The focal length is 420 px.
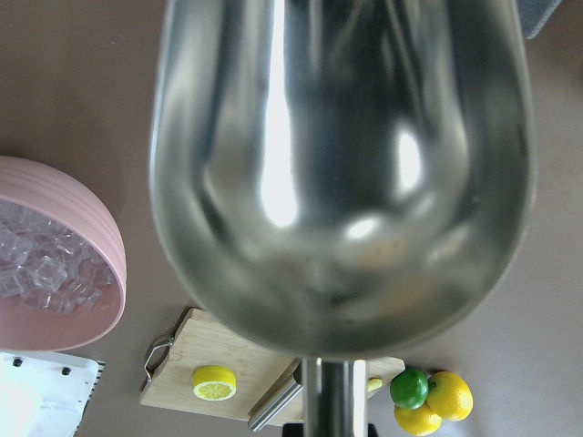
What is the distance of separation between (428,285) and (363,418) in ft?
0.146

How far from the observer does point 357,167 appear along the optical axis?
146 millimetres

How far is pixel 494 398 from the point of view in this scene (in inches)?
28.83

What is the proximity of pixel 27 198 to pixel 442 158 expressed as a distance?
285 mm

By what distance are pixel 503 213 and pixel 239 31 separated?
0.462ft

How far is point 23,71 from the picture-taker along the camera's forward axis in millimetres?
321

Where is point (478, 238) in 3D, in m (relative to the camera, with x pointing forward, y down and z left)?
(0.155, 0.008, -0.069)

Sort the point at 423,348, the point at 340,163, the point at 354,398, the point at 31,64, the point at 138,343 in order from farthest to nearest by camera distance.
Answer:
the point at 423,348 > the point at 138,343 > the point at 31,64 > the point at 340,163 > the point at 354,398

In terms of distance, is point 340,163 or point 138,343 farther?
point 138,343

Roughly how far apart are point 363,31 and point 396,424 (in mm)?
787

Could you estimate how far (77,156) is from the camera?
1.221 feet

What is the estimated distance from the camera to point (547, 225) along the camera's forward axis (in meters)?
0.461

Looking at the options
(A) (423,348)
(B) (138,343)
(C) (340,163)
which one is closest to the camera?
(C) (340,163)

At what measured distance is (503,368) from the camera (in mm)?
663

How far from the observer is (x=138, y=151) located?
1.224 ft

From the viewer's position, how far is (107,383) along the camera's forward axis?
0.629 m

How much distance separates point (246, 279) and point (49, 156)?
319 millimetres

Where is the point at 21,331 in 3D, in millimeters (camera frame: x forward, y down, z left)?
(422, 115, 273)

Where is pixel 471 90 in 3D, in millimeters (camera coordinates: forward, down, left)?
(170, -51, -72)

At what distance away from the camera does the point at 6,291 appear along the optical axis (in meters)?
0.399

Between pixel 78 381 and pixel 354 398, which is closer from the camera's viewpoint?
pixel 354 398

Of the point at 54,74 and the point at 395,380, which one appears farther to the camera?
the point at 395,380

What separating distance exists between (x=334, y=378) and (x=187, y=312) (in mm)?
439
